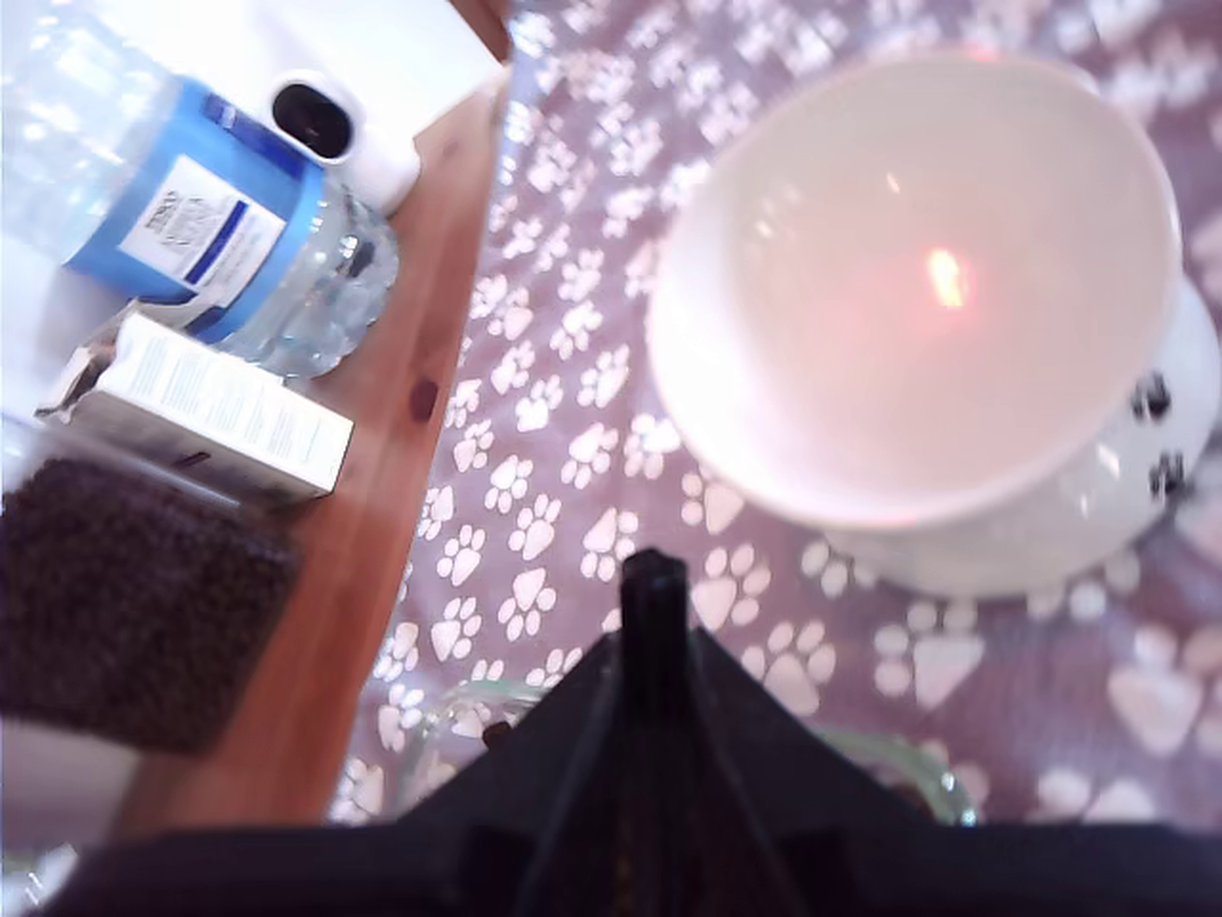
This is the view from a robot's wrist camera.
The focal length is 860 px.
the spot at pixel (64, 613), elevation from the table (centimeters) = 10.8
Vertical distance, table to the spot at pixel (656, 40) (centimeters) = 0.0
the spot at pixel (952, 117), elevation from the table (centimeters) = 6.4
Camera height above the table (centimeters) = 23.4
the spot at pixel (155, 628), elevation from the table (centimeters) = 6.4
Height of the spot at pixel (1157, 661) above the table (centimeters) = 0.0
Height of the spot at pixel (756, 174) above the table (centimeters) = 8.2
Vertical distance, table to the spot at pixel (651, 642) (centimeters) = 14.7
